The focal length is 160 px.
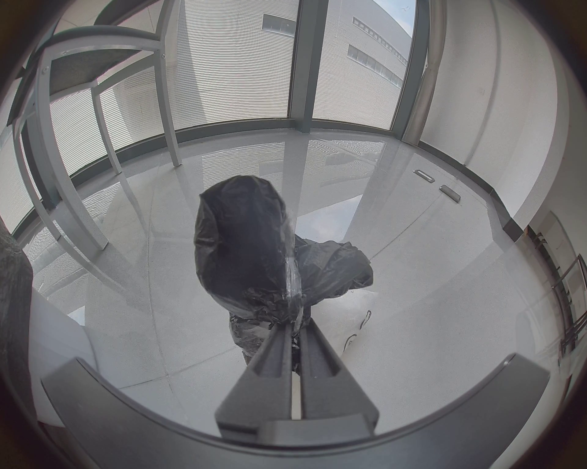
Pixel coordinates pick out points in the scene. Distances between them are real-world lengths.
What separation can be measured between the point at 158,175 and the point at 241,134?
496mm

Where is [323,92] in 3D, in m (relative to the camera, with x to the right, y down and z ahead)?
(0.216, -1.022, 0.881)

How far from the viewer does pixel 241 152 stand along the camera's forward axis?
543 mm

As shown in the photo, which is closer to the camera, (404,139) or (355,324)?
(355,324)

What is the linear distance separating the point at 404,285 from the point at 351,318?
128mm

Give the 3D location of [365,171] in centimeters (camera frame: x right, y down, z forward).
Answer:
(26.5, -23.2, 52.6)

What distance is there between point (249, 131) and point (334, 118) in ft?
2.488

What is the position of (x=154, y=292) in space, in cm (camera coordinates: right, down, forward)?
(-19.8, 8.2, 17.2)

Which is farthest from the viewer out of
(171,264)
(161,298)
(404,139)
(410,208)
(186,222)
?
(404,139)

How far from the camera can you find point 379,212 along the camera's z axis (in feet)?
1.147

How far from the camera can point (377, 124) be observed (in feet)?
4.524

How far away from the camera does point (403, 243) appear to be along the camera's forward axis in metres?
0.285

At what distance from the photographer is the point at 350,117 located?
3.773 ft

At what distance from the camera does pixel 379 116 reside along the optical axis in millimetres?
1315

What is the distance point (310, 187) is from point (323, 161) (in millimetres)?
212

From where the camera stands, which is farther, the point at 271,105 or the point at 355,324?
the point at 271,105

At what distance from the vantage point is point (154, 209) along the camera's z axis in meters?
0.288

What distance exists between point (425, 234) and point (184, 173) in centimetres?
68.9

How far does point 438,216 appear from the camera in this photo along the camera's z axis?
1.270ft

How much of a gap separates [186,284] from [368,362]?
25.6cm

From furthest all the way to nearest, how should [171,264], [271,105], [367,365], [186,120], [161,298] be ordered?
1. [271,105]
2. [186,120]
3. [171,264]
4. [161,298]
5. [367,365]

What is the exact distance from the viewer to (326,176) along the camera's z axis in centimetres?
45.2
